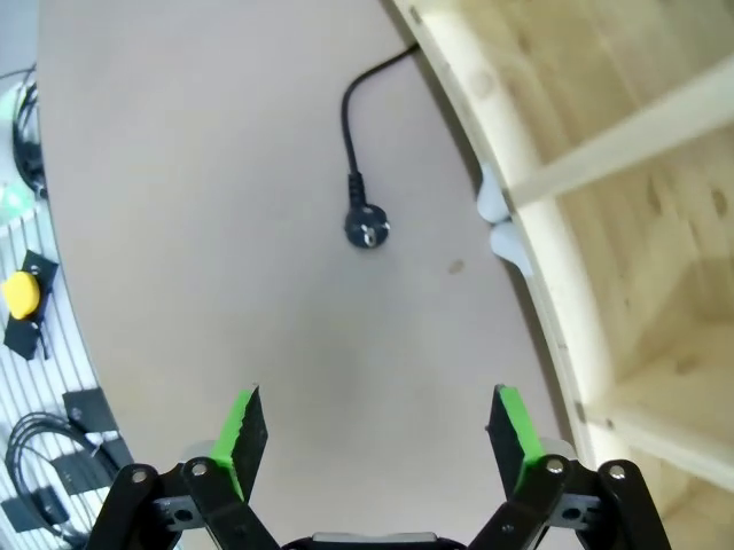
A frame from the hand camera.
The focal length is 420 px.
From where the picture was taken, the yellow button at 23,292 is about 42cm away.
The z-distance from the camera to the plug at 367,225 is 33cm.
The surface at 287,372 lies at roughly 35cm from the camera.
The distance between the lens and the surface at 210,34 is 35cm.
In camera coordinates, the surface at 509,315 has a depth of 37cm.
